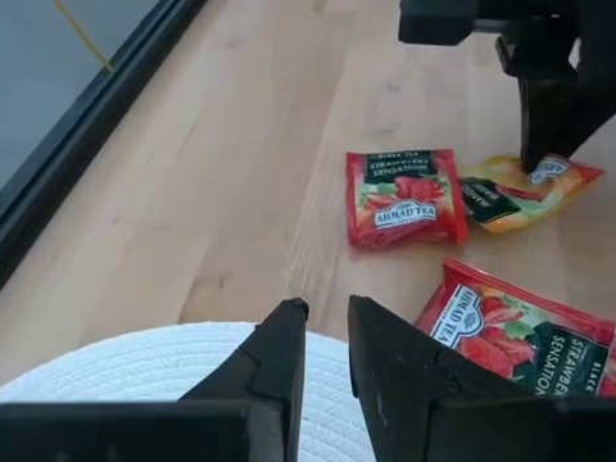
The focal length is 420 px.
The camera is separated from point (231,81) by 33.2 cm.
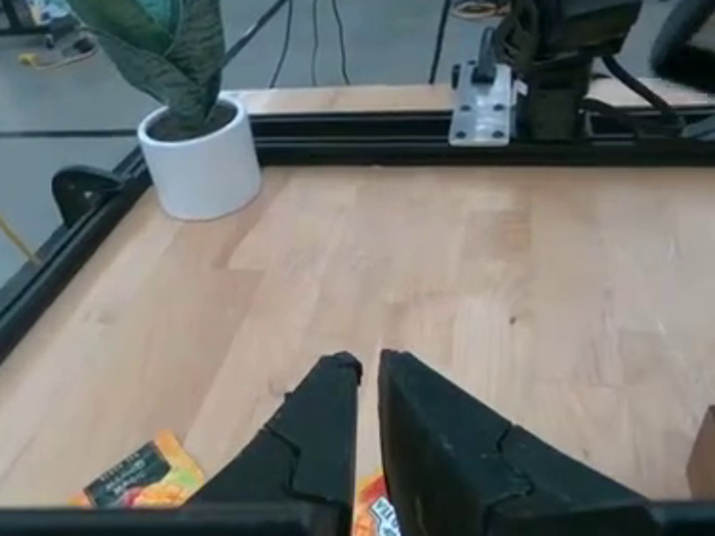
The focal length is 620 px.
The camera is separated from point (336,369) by 9.6 cm.
